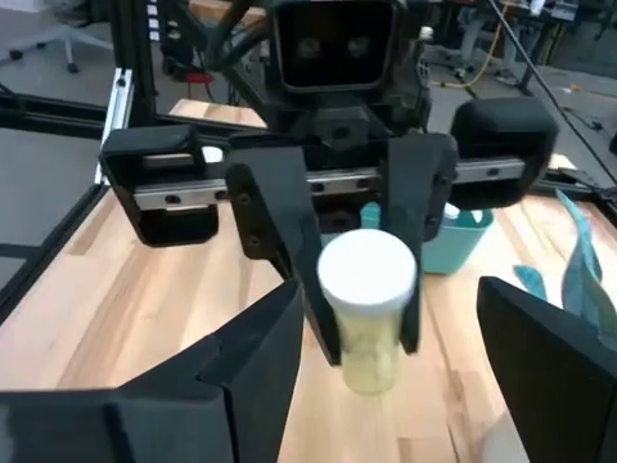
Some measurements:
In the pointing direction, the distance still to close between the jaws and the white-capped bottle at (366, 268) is 5 mm.
